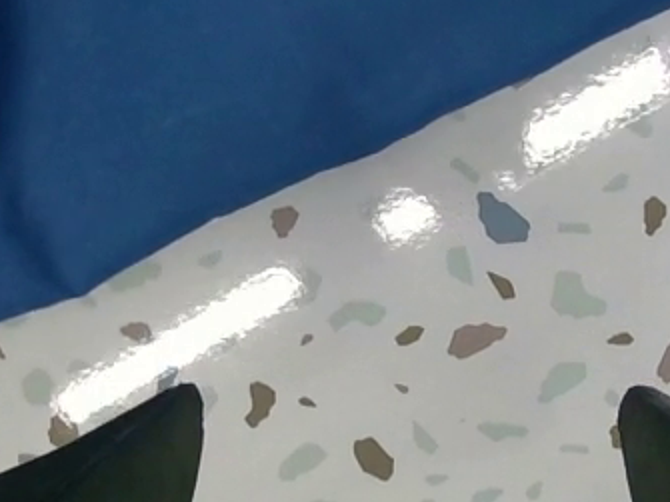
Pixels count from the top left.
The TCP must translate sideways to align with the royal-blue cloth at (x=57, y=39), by 0.10 meters to the left.
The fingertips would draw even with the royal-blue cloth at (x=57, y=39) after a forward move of 0.12 meters.
